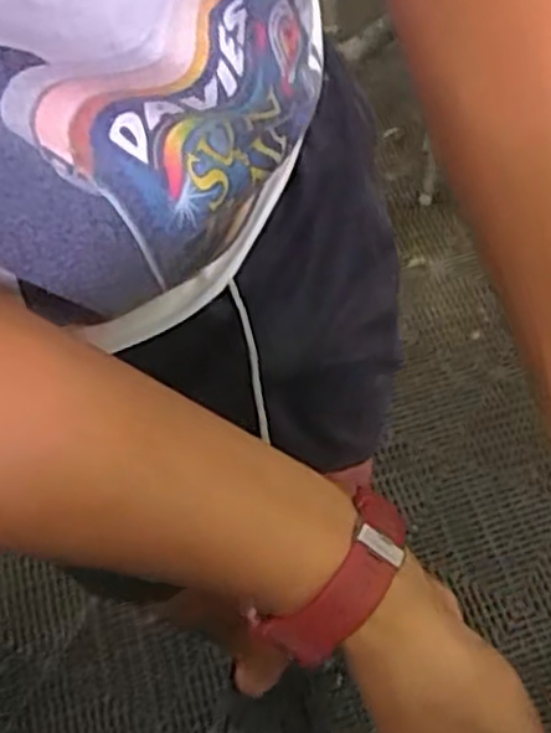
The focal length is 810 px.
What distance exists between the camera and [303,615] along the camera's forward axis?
308mm

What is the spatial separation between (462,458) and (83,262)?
1.15m

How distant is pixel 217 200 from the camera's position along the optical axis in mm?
391

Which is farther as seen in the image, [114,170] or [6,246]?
[114,170]

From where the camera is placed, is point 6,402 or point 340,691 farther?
point 340,691

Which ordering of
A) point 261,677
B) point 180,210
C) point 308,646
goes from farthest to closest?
point 261,677 > point 180,210 > point 308,646

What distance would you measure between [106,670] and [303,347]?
0.83m

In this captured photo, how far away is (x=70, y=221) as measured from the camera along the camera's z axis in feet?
1.03

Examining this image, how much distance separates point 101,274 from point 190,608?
2.012ft

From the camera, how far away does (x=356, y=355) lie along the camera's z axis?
0.67m

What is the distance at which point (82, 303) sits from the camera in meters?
0.37

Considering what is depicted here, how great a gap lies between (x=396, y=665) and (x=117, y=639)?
3.399ft

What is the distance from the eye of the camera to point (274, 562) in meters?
0.30

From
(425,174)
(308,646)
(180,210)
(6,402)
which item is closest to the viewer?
(6,402)

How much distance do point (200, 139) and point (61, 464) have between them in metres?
0.18

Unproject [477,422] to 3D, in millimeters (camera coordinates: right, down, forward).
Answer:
(360, 101, 1415)

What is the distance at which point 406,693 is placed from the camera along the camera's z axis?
11.78 inches

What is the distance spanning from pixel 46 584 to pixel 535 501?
81.1 cm

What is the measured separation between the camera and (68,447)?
28.0 centimetres

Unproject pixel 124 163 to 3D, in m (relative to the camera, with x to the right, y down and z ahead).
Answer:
(-0.058, -0.078, 0.339)

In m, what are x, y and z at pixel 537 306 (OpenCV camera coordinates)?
(0.110, -0.024, 0.335)

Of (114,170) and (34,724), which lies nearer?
(114,170)

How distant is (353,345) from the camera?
0.66 meters
